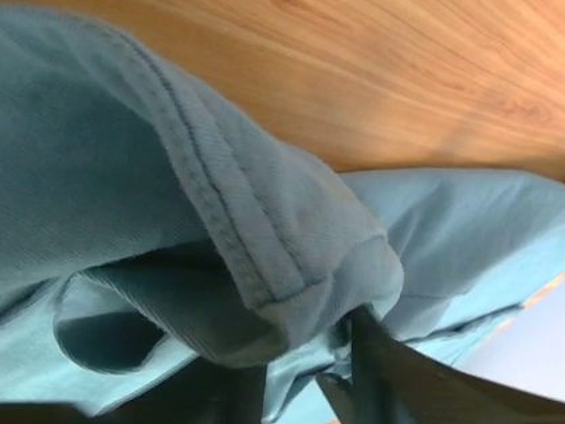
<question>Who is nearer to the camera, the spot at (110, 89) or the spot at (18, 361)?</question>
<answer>spot at (110, 89)</answer>
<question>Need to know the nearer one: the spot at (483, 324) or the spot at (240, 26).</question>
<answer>spot at (240, 26)</answer>
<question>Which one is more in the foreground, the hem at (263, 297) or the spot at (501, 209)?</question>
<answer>hem at (263, 297)</answer>
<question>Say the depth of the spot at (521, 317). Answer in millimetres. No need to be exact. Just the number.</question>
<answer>721</answer>
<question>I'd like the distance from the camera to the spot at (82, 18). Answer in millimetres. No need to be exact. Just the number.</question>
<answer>82</answer>
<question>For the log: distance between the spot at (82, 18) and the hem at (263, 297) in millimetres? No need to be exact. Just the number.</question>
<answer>51</answer>
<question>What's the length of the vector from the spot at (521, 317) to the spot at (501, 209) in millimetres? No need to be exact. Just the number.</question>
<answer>558</answer>
